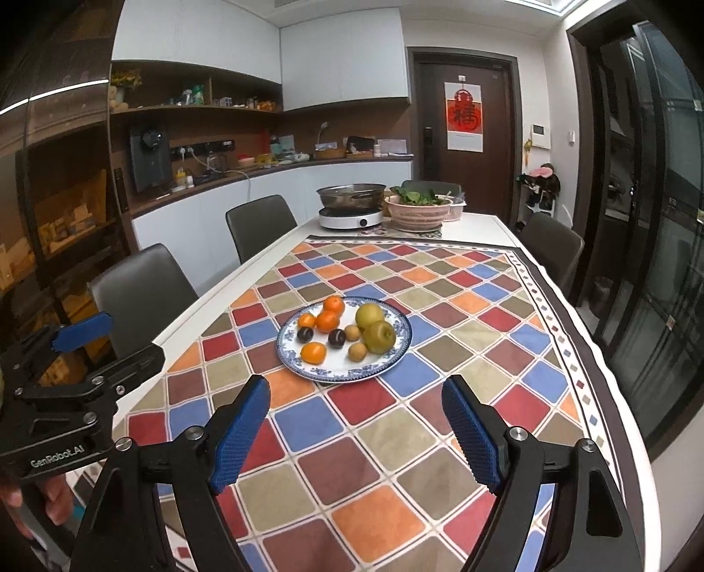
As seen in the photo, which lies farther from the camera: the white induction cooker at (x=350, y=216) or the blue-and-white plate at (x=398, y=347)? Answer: white induction cooker
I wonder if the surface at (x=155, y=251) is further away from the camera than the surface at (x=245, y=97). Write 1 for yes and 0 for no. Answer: 0
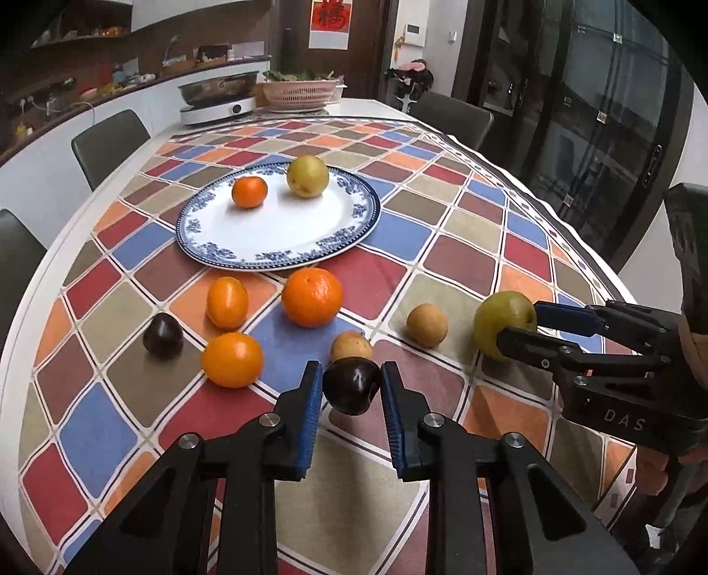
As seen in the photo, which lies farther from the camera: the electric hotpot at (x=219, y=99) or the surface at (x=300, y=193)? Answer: electric hotpot at (x=219, y=99)
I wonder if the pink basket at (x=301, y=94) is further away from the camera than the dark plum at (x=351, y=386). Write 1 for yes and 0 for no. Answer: 1
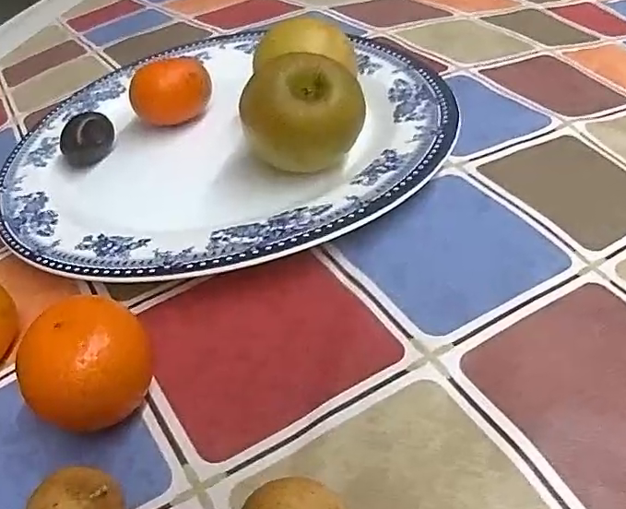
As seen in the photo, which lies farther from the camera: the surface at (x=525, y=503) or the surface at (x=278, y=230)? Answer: surface at (x=278, y=230)
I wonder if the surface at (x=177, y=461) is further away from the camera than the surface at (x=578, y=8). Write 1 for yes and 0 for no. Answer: 0
